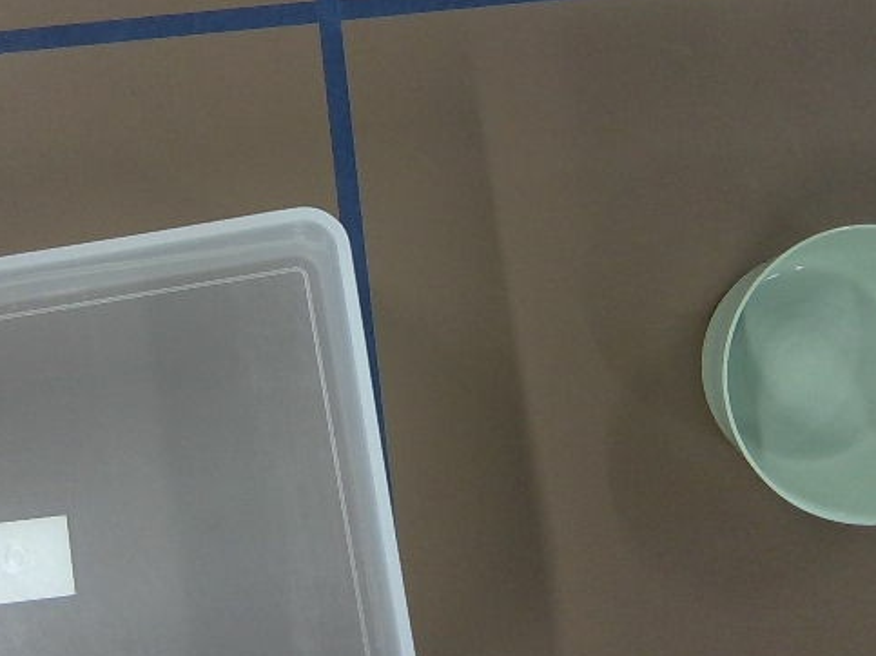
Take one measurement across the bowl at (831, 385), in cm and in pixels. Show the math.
Real size ≈ 11.6 cm
Opposite edges: (811, 238), (811, 513)
Apparent size = 513 - 238 = 275 px
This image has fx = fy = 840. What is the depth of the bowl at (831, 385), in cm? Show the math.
Depth = focal length × real size / apparent size = 840 × 11.6 / 275 = 35.4 cm
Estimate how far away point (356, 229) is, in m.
0.37
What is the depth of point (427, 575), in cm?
37.1
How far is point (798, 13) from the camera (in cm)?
38.0
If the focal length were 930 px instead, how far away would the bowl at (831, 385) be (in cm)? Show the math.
Depth = focal length × real size / apparent size = 930 × 11.6 / 275 = 39.2 cm
